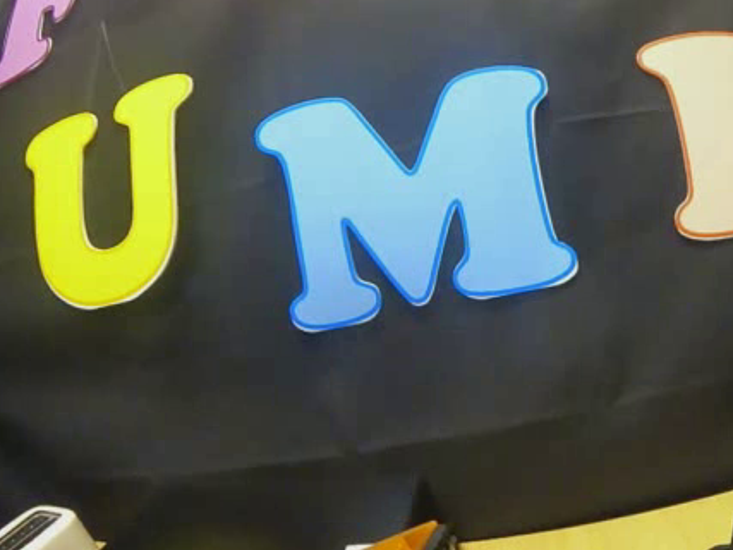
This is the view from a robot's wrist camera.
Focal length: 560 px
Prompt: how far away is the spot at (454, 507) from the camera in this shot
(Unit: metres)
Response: Estimated at 0.644 metres.

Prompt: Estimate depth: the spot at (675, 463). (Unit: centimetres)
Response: It's roughly 56.2 centimetres from the lens.

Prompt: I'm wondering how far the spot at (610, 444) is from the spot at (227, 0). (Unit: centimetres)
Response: About 82.9 centimetres.

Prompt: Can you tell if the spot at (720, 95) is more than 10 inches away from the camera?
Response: Yes.

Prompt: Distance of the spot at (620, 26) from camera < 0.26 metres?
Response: No.

